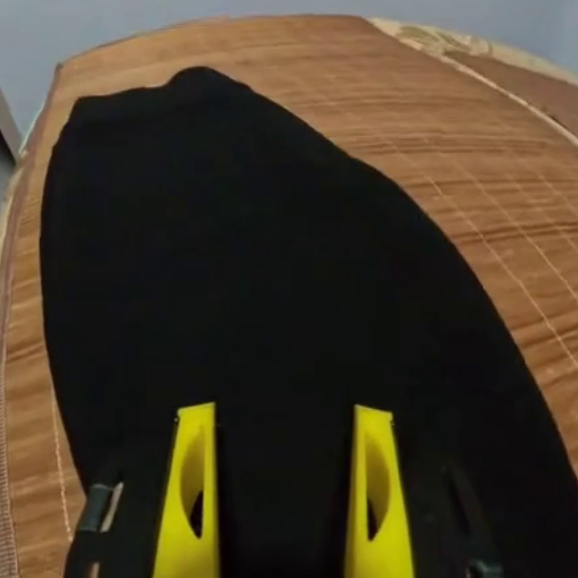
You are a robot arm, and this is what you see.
The distance from the camera to the spot at (371, 161) is 38.6 centimeters.
The image puts the spot at (281, 85) at a depth of 55.7 centimeters.
The Euclidean distance from the spot at (264, 177) to the spot at (46, 533) measures 30.7 centimeters.
Measured point to point, the spot at (164, 235) and the spot at (13, 415) are 16.2 centimeters apart.
